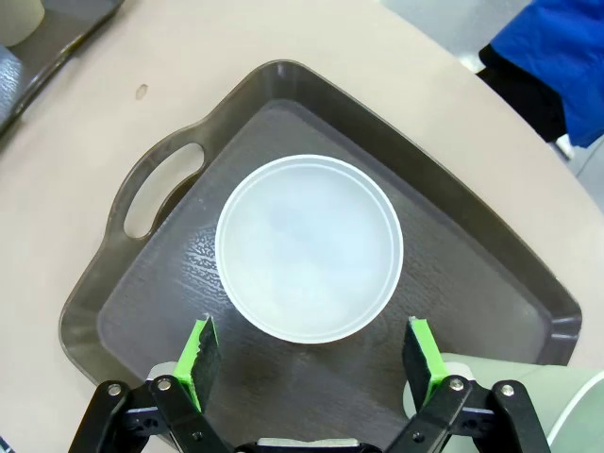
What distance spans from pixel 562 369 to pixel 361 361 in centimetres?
15.1

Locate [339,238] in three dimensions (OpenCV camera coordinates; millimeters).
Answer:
(24, 3, 250)

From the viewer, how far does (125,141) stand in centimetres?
25.3

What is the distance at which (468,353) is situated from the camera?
0.852ft

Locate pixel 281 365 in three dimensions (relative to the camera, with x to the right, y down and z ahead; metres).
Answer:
(-0.018, 0.096, 0.238)

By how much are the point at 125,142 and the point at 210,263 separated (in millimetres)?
128

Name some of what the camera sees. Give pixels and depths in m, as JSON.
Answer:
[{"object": "white bowl", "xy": [310, 248], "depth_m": 0.247}, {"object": "pale-green cup", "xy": [555, 385], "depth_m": 0.114}]

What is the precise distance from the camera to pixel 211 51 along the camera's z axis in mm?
277

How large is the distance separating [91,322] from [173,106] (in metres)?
0.188

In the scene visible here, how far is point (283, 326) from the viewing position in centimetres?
20.1

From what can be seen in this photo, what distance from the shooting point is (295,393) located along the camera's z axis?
0.237 m

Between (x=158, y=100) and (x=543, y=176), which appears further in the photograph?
(x=543, y=176)

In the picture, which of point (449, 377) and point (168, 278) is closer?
point (449, 377)

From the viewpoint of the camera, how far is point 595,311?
0.294 metres

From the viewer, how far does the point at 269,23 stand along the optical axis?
290mm

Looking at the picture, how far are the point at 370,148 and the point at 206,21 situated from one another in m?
0.205

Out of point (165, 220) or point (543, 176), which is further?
point (543, 176)

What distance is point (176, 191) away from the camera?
0.250 metres
